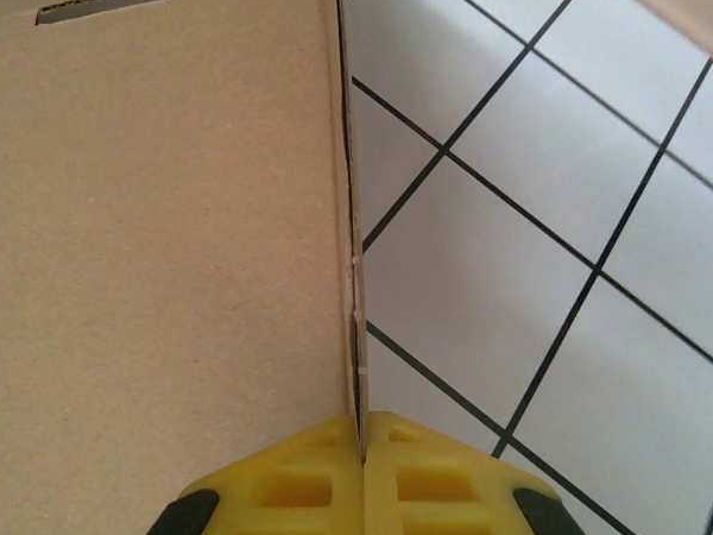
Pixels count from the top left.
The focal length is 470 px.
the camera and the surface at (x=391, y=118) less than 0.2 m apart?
no
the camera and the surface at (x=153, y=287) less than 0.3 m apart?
yes
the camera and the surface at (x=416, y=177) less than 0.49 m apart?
yes
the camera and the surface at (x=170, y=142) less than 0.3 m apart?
yes
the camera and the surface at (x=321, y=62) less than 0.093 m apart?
no
